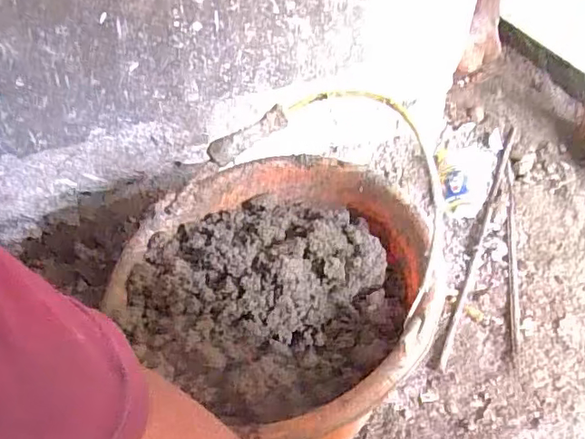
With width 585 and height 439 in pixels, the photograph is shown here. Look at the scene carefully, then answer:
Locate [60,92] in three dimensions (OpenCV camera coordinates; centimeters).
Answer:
(-24.1, -13.1, 56.5)

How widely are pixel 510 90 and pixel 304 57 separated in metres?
0.531

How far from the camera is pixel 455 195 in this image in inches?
30.21

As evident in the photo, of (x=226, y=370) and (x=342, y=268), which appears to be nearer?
(x=226, y=370)

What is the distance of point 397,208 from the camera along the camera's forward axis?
0.490 m

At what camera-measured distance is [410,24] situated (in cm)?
73.5

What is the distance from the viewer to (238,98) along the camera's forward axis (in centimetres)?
65.1

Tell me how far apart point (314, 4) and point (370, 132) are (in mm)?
242

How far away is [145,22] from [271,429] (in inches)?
16.27

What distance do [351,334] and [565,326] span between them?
354 mm

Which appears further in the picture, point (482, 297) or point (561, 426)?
point (482, 297)

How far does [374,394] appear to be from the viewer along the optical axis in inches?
14.30

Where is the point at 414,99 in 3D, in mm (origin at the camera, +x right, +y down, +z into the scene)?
(175, -171, 794)

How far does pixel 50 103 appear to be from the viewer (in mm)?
565

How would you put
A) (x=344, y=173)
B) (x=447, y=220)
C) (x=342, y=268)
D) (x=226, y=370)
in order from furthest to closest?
1. (x=447, y=220)
2. (x=344, y=173)
3. (x=342, y=268)
4. (x=226, y=370)

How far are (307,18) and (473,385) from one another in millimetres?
444

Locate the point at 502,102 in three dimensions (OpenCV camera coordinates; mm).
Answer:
(368, -204, 978)

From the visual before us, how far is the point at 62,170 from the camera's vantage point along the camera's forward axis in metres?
0.613

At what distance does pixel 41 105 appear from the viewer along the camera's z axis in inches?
22.14

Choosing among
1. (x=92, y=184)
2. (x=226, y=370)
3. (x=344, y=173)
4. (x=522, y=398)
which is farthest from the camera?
(x=92, y=184)

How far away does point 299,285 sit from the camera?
424mm

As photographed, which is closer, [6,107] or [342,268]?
[342,268]

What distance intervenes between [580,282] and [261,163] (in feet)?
1.483
